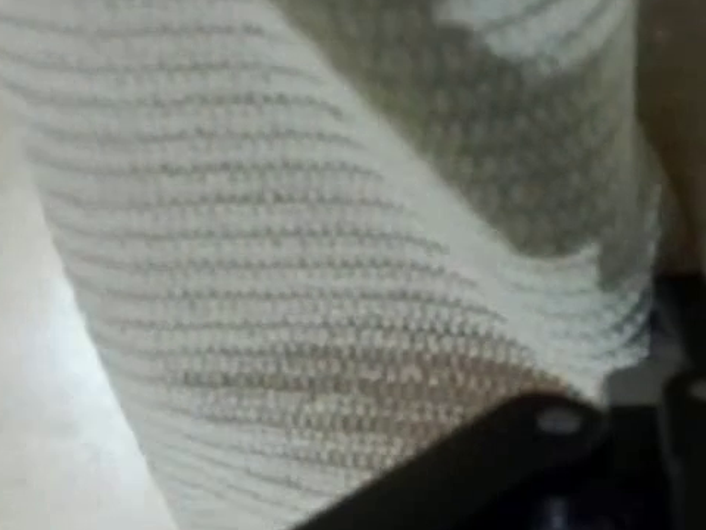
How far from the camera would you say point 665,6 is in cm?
15.7

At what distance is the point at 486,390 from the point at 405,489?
0.250 ft

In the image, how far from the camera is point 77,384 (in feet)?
0.767

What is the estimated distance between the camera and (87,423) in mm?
240

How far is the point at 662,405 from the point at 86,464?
0.516 feet

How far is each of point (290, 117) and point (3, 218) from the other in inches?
2.66

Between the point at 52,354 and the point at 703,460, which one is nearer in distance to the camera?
the point at 703,460

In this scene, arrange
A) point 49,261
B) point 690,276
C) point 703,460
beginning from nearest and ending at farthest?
point 703,460 → point 690,276 → point 49,261

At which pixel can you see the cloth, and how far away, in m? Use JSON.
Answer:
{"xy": [271, 200], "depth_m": 0.176}

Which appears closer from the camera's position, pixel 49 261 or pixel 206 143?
pixel 206 143

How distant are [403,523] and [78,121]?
0.325 ft

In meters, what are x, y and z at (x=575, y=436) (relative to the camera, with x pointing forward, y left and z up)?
(0.116, -0.024, -0.019)

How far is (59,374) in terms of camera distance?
0.760 feet

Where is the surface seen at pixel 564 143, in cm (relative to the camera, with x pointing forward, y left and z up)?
(15.0, -3.0, 1.7)

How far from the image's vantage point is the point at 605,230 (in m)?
0.155

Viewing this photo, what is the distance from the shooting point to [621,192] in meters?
0.155

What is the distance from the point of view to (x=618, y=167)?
15.4 centimetres

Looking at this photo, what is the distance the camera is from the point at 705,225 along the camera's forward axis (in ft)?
0.530
